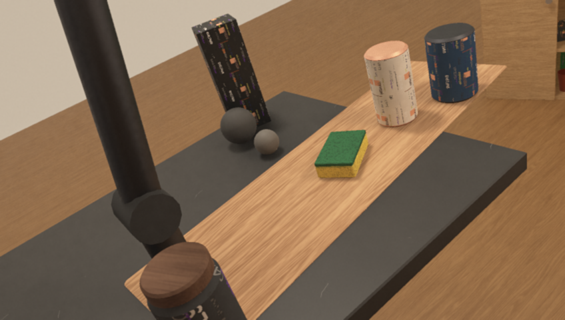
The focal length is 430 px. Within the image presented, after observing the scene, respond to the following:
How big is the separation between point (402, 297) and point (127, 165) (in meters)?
1.212

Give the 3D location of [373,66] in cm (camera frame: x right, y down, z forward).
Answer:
(13.6, -14.0, 65.2)

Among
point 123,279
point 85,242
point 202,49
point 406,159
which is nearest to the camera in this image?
point 123,279

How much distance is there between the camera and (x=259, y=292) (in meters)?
0.489

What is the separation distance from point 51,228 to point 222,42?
438 mm

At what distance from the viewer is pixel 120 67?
0.402 m

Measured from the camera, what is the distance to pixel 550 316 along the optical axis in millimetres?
1224

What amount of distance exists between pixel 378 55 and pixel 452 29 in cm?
13.5

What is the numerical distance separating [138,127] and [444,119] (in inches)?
18.33

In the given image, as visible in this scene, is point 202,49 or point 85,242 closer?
point 85,242

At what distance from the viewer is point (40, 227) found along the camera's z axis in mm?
2533

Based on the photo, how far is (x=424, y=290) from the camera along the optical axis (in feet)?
4.641

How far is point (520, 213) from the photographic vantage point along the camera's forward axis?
1566 mm

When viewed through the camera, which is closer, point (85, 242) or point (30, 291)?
point (30, 291)

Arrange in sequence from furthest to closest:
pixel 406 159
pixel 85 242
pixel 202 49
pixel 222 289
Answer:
1. pixel 202 49
2. pixel 85 242
3. pixel 406 159
4. pixel 222 289

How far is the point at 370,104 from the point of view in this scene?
0.791 metres

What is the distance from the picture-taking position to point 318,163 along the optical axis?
62.6 centimetres

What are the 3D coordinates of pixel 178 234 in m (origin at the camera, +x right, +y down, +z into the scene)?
(-0.117, 0.083, 0.488)

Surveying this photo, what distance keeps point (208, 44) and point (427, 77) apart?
40.8cm

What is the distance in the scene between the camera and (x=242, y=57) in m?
0.784

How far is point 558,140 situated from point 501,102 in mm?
432

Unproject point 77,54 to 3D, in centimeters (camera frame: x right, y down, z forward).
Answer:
(-18.2, -9.4, 38.6)

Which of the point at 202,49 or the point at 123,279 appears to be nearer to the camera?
the point at 123,279
